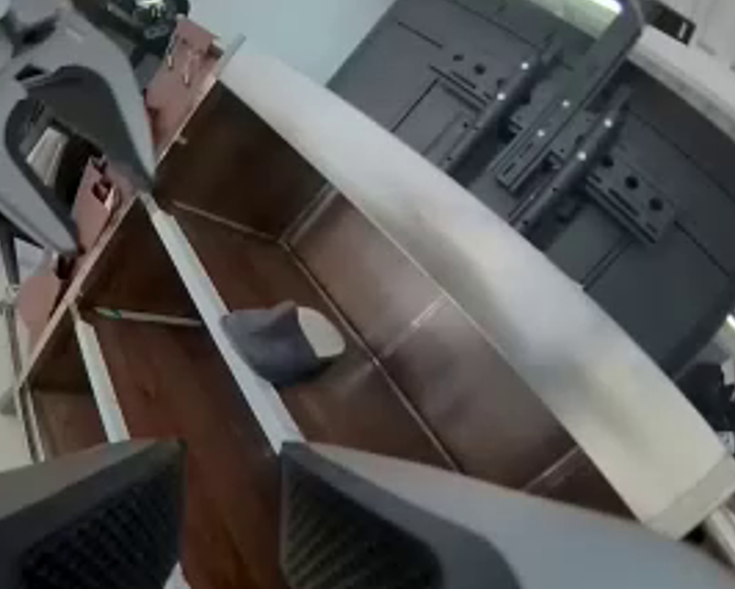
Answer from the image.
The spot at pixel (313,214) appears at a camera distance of 96.4 centimetres.
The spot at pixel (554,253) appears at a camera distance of 99.6 centimetres.
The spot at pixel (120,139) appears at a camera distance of 20.4 centimetres.
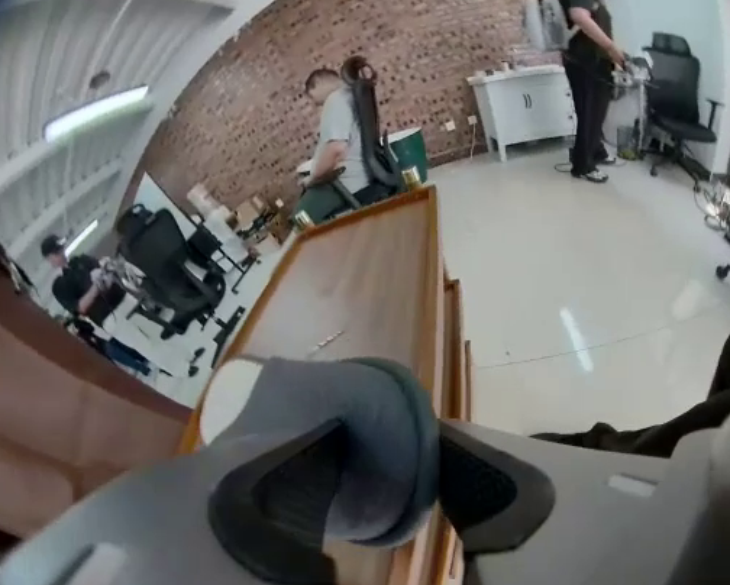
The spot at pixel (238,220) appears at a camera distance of 277.7 centimetres.
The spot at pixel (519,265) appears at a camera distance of 91.7 centimetres.
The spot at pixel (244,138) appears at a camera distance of 234.3 centimetres.
